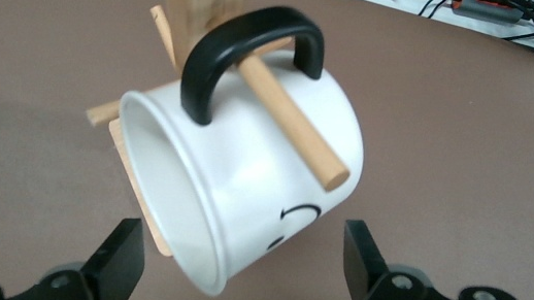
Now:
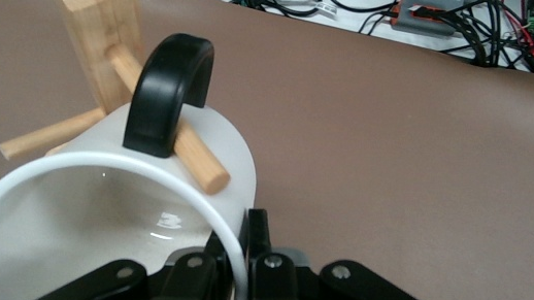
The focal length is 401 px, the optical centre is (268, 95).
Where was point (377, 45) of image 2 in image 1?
[440, 30]
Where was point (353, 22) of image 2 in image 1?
[413, 4]
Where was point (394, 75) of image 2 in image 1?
[455, 60]
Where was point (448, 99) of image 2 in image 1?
[511, 88]
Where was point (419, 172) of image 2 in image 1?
[478, 160]
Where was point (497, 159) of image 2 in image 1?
out of view
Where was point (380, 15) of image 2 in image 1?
out of view
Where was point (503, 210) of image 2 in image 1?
out of view
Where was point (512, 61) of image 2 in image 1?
out of view
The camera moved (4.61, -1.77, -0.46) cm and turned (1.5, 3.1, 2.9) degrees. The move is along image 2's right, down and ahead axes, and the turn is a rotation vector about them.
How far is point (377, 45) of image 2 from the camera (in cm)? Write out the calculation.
Match in image 1: (440, 30)
Lens distortion: small
Without the rotation = (440, 30) rotated by (-1.5, -3.1, -2.9) degrees = (411, 34)
Parallax in x = 411 - 377 = 34 px
Pixels from centre = 411 - 268 = 143 px
Depth = (focal length * move right - pixels from centre * move ahead) / parallax = (401 * 4.61 - 143 * (-0.46)) / 34 = (1848.61 - (-65.78)) / 34 = 1914.39 / 34 = 56.3 cm
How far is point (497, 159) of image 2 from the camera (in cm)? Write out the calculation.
Match in image 1: out of view, so can't triangulate
Estimated depth: about 53.7 cm
